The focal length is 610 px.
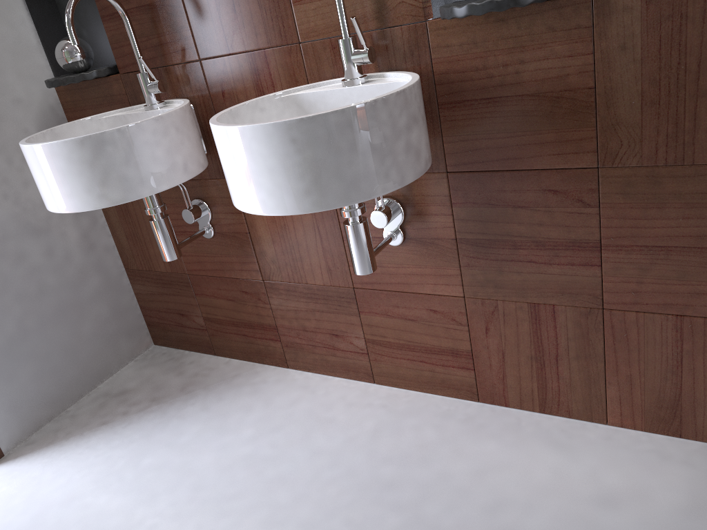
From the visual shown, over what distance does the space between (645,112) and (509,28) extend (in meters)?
0.29

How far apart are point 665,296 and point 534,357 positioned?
0.34 m

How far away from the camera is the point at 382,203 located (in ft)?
4.68

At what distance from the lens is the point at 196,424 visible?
177cm

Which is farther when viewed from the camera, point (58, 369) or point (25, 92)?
point (58, 369)

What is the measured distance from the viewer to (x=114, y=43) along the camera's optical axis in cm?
168

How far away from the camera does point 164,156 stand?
1.43 meters

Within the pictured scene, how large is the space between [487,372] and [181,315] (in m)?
1.08

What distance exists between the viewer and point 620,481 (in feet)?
4.24

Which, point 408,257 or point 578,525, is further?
point 408,257

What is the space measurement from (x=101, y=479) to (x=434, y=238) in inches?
42.8

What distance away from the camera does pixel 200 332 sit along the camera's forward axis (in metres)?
2.09

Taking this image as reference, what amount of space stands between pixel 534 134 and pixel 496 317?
0.46 meters

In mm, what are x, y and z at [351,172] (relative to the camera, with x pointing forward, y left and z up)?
(1050, 4, 158)

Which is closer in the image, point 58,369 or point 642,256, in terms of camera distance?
point 642,256

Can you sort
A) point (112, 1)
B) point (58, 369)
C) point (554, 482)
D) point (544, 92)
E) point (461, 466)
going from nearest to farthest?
point (544, 92)
point (554, 482)
point (461, 466)
point (112, 1)
point (58, 369)

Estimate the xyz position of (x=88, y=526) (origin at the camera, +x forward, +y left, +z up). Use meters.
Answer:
(1.48, 0.64, -0.63)

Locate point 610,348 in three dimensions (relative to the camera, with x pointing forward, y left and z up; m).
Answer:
(1.35, -0.57, -0.18)

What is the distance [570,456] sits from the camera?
138 cm

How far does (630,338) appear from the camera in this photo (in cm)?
132

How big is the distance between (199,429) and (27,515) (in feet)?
1.52

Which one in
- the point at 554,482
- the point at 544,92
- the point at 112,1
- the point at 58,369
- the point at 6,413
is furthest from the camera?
the point at 58,369

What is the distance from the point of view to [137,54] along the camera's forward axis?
1583 millimetres
